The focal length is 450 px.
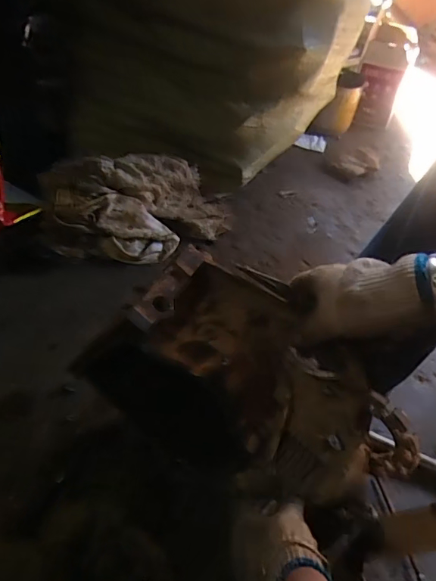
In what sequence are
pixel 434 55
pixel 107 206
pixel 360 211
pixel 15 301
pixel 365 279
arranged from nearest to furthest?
pixel 365 279
pixel 15 301
pixel 107 206
pixel 360 211
pixel 434 55

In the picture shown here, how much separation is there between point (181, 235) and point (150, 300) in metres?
0.520

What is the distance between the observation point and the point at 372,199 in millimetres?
1077

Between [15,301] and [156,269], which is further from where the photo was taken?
[156,269]

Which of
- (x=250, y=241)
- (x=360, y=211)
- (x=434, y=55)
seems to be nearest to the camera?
(x=250, y=241)

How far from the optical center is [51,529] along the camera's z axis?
20.29 inches

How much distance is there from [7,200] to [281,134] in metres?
0.592

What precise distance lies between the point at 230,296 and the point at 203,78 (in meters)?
0.631

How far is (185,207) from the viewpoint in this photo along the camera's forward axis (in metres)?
0.949

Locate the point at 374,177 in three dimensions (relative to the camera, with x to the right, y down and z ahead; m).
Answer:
(0.400, -0.290, 1.140)

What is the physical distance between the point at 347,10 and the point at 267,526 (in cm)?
94.6

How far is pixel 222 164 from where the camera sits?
1007 mm

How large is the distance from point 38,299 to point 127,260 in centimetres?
18.1

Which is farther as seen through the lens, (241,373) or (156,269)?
(156,269)

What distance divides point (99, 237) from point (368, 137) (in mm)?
822

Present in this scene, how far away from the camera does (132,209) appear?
0.865m

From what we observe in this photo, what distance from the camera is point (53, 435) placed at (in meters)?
0.629

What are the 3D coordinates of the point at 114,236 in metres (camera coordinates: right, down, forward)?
(-0.198, -0.104, 0.853)

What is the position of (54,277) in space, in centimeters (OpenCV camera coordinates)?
(-29.7, -2.4, 80.9)

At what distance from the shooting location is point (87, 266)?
0.840 m

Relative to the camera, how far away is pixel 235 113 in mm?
935

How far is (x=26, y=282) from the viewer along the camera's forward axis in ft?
2.567

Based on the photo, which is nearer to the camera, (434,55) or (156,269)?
(156,269)
